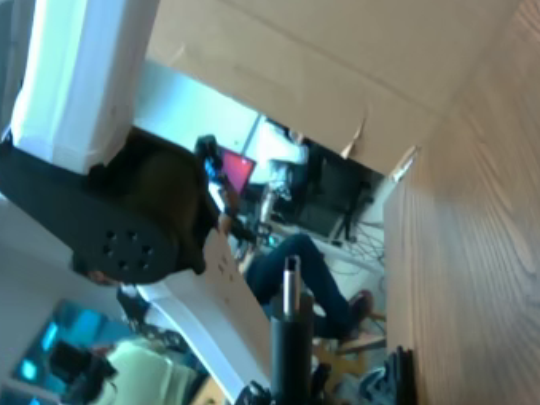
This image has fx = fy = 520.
the depth at the spot at <434, 219>? -> 686 millimetres
When you look at this photo, can you tell me which of the two, the spot at <343, 137> or the spot at <295, 364>, is positioned farther away from the camera that took it? -> The spot at <343, 137>
Looking at this photo, what's the depth of the spot at <467, 29>? -> 790 millimetres
400 millimetres: is the spot at <262, 104> farther than that from the camera? (yes/no) -> Yes
Which sits closer to the camera, the spot at <419, 13> or the spot at <183, 187>, in this frame? -> The spot at <183, 187>
